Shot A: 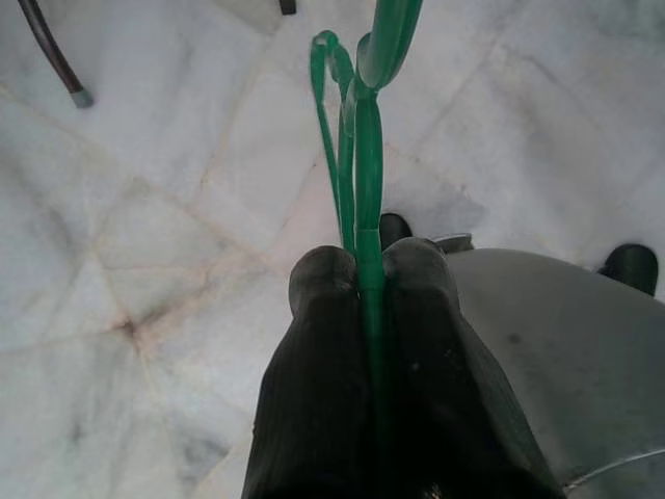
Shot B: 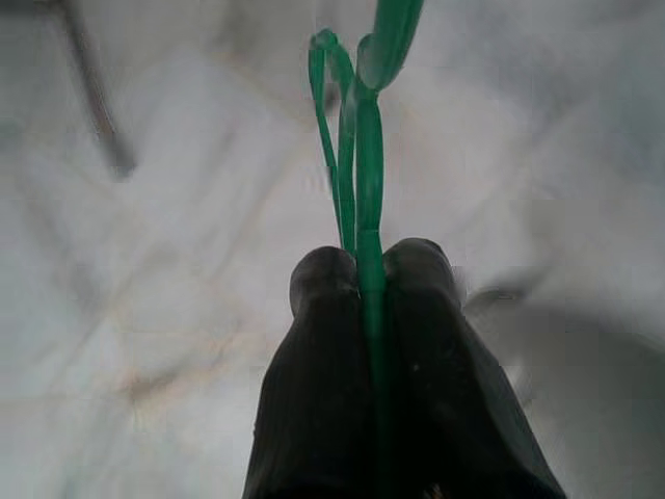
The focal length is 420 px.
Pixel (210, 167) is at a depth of 63cm.
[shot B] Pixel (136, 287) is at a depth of 66cm.
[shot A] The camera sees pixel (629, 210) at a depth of 57cm.
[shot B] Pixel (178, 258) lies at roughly 65cm from the camera.
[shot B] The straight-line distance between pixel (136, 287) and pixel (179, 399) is 19cm.
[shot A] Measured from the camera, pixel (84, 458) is 68cm away.
